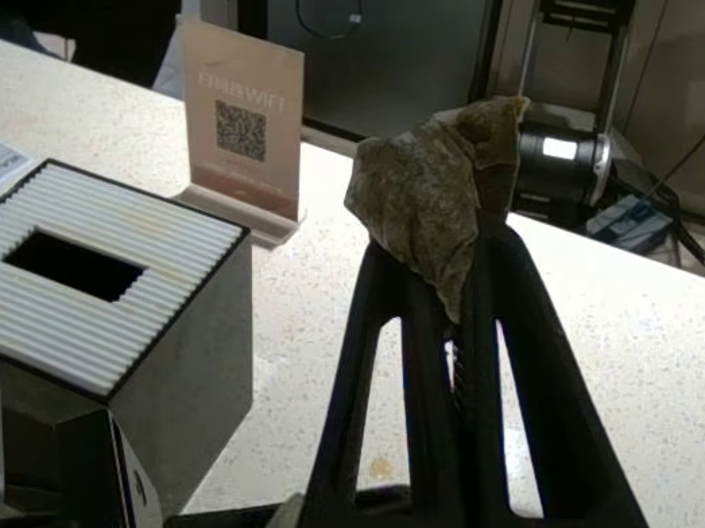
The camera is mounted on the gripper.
The depth of the spot at column 260, row 468 is 53.7 cm.
Of the spot at column 244, row 84 and the spot at column 293, row 15, the one sitting further away is the spot at column 293, row 15.
From the spot at column 293, row 15 to the spot at column 665, row 462 it is 137.5 cm.
